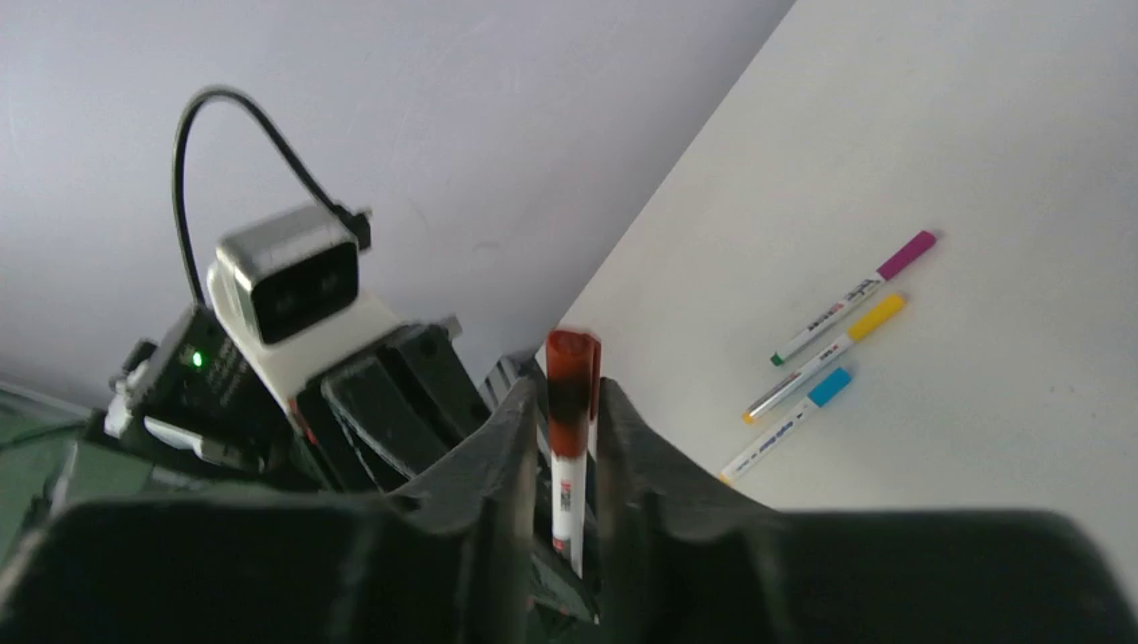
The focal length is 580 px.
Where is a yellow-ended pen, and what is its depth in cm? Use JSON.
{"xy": [890, 305], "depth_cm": 39.6}
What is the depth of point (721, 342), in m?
0.513
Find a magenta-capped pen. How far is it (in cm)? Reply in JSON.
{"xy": [922, 242], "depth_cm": 39.7}
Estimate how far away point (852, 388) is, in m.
0.395
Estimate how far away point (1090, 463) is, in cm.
28.0
